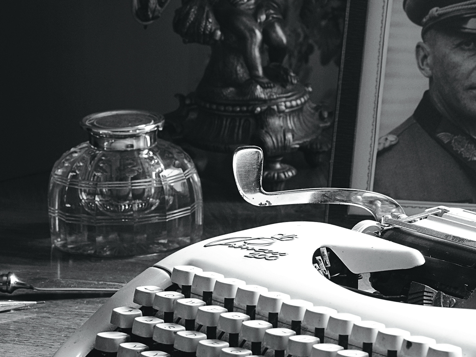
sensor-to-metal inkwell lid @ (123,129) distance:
78.1 centimetres.
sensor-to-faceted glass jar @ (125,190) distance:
79.1 centimetres.
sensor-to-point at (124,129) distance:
78.1 centimetres.
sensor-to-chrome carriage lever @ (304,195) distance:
66.2 centimetres.
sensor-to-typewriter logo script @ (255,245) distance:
62.6 centimetres.
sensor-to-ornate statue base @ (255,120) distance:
89.1 centimetres.
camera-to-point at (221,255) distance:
61.7 centimetres.
